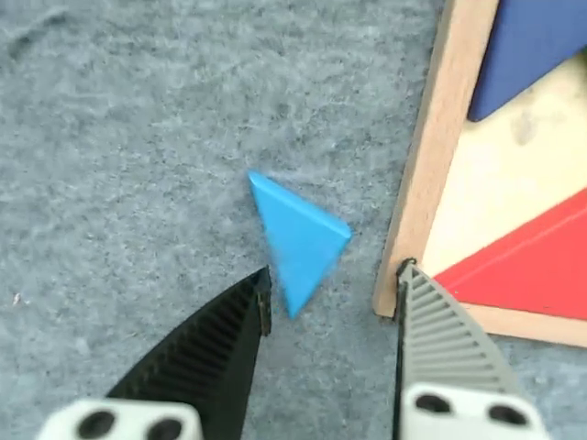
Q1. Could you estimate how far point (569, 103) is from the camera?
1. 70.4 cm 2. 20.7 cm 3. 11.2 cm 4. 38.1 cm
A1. 3. 11.2 cm

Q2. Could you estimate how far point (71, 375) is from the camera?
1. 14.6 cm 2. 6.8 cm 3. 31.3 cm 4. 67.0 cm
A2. 1. 14.6 cm

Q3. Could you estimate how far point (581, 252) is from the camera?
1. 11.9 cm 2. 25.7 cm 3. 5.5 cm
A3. 1. 11.9 cm

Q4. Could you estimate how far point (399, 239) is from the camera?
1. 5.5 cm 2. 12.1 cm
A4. 2. 12.1 cm

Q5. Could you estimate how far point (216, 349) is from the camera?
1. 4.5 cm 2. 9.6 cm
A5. 2. 9.6 cm

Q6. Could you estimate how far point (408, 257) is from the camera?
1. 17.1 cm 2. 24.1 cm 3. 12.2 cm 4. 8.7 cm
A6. 3. 12.2 cm

